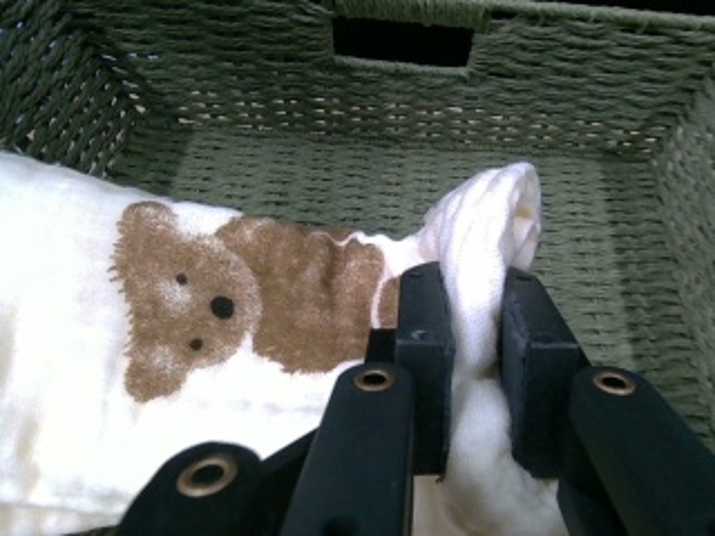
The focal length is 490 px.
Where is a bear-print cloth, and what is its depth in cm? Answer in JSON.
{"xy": [278, 282], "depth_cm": 8.8}
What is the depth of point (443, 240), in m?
0.10
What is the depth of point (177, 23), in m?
0.27
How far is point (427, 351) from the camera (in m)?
0.07
